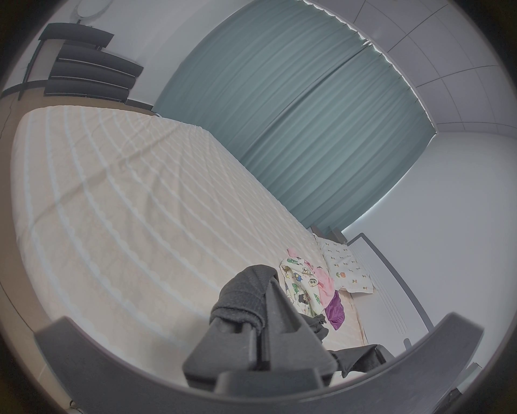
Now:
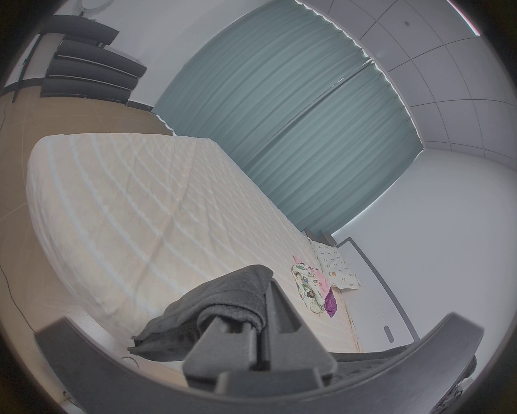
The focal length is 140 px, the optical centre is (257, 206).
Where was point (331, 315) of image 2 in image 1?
[336, 327]
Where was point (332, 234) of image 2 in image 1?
[342, 231]
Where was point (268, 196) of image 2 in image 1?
[269, 189]
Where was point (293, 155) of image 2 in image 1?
[293, 143]
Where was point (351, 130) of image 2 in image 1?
[355, 113]
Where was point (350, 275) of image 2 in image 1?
[363, 276]
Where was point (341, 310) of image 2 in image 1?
[351, 319]
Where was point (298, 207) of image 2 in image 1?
[302, 201]
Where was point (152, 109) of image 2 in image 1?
[152, 108]
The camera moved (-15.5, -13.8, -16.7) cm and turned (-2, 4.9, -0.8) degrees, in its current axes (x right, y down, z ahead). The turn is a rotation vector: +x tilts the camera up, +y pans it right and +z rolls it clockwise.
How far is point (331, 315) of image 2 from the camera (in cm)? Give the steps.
In image 1: (336, 327)
Lens distortion: too large to triangulate
Depth ≈ 71.9 cm
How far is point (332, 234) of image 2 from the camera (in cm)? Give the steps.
In image 1: (342, 231)
Lens distortion: too large to triangulate
Depth ≈ 198.7 cm
